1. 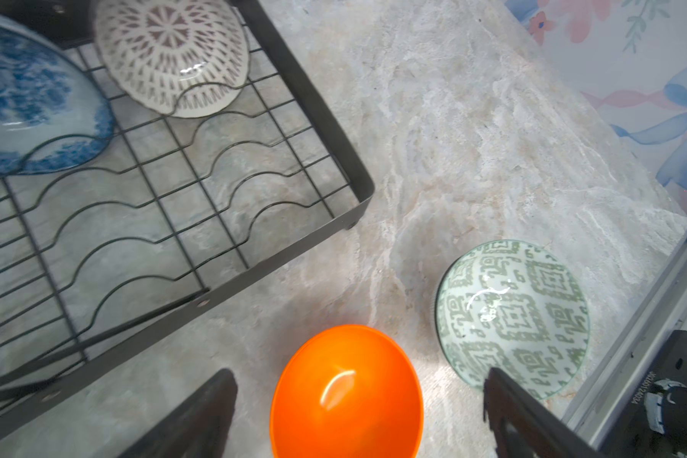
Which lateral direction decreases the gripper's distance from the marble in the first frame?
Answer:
right
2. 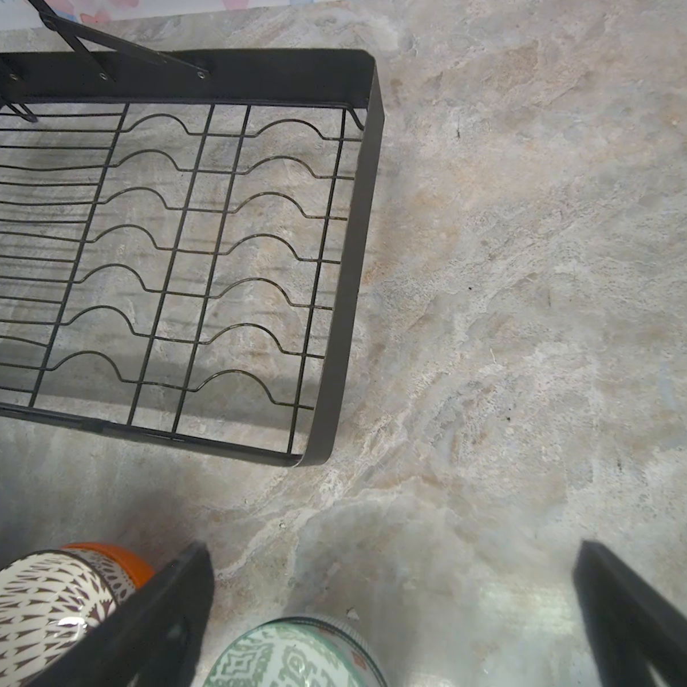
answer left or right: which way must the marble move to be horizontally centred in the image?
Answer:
left
